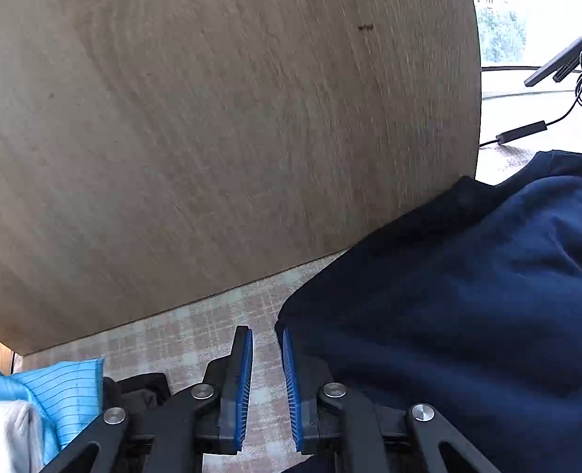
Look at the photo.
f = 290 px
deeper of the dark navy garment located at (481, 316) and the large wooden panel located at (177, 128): dark navy garment
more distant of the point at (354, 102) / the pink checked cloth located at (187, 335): pink checked cloth located at (187, 335)
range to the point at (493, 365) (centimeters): 14.4
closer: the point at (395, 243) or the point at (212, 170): point at (212, 170)
